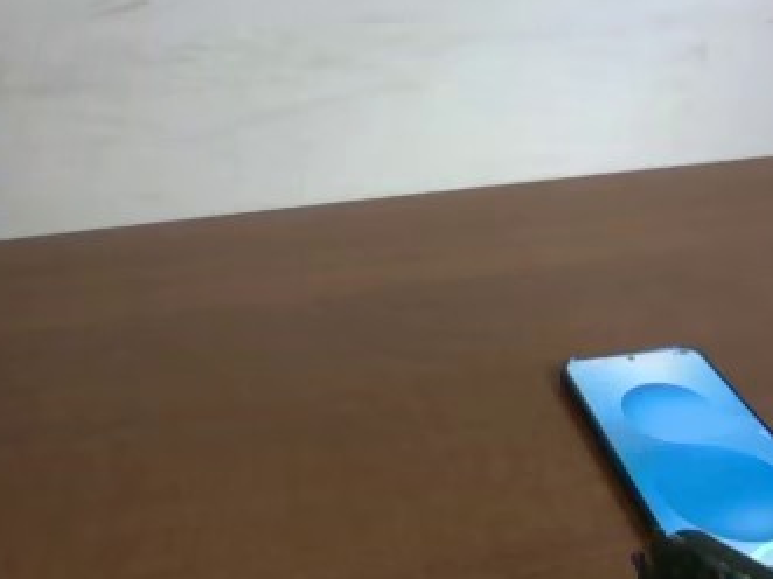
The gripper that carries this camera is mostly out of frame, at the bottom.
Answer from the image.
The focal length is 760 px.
How far do the fingertips need to slide left or right to match up with the phone located at [715, 477]? Measure in m. Number only. Use signs: + is right.
=> 0.176
find the forward offset of the phone located at [715, 477] from the fingertips along the tool axis
Measure in m. Number only.
=> 0.188
